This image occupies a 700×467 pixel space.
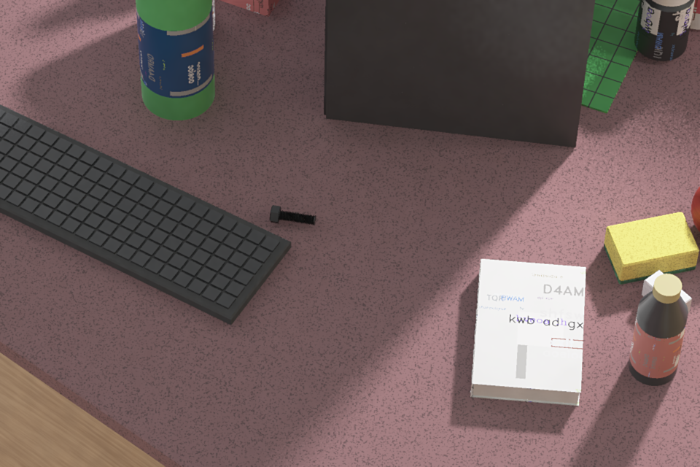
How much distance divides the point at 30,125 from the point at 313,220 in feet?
1.18

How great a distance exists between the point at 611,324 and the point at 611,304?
0.03m

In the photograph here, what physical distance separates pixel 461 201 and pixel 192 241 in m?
0.32

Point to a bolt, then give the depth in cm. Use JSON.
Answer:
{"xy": [289, 216], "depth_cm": 299.7}

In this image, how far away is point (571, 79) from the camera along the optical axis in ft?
9.82

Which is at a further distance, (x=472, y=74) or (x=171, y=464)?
(x=472, y=74)

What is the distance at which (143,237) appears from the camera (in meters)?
2.97

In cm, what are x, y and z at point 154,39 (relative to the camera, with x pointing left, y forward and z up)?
(22.5, 300.0, 22.4)

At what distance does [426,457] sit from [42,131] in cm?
62.8

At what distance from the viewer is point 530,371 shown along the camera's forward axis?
2.85 metres

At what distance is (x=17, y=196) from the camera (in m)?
3.00

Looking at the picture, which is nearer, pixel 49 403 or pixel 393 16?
pixel 393 16

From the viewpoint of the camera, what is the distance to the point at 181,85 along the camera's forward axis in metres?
3.06

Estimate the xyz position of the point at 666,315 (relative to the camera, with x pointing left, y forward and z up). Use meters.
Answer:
(-0.338, 2.785, -0.088)

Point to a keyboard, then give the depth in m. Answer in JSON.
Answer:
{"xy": [133, 220], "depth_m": 2.985}

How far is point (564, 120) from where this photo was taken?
304.9 centimetres

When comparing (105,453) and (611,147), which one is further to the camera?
(105,453)

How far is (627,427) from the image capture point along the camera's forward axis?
2.84m

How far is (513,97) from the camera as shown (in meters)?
3.03
